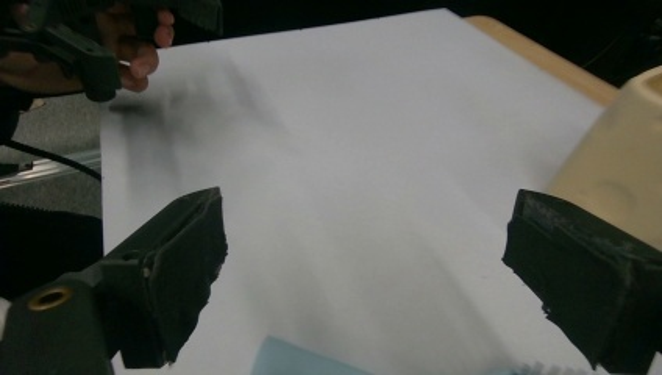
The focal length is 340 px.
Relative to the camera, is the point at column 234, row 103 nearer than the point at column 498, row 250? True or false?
False.

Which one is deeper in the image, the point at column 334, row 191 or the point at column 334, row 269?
The point at column 334, row 191.

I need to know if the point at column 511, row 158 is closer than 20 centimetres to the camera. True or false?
False.

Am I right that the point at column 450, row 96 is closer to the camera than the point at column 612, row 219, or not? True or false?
False.

